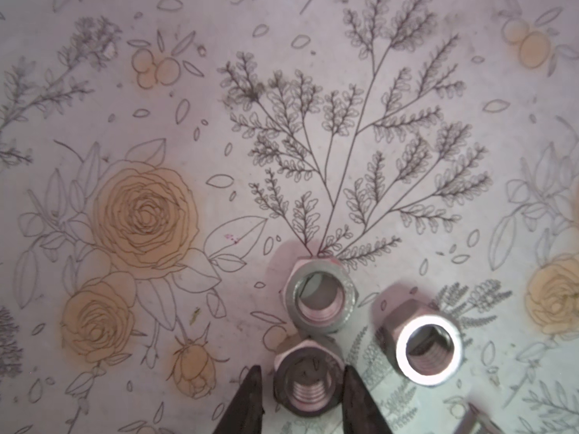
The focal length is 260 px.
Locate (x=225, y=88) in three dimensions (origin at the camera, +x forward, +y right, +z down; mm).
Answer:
(94, -22, -42)

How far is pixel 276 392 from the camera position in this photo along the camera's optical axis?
83mm

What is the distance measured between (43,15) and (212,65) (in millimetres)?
59

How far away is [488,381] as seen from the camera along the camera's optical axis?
88 millimetres

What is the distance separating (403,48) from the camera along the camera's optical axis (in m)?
0.091

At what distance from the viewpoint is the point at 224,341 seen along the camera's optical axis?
0.306 feet

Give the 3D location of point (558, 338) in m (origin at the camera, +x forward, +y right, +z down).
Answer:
(0.087, 0.098, 0.042)

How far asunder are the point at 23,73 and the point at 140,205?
58 mm

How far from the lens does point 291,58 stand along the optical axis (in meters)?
0.093

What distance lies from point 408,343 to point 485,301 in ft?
0.103

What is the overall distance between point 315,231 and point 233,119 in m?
0.046

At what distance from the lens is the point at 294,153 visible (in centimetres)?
9.3

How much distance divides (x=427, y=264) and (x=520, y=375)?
0.170 feet

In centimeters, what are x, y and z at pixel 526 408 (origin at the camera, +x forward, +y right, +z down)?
(8.8, 8.7, 6.6)

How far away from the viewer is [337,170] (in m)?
0.092

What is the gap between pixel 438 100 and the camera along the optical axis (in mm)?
91

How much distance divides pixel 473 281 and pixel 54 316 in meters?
0.150

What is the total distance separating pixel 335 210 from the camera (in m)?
0.092
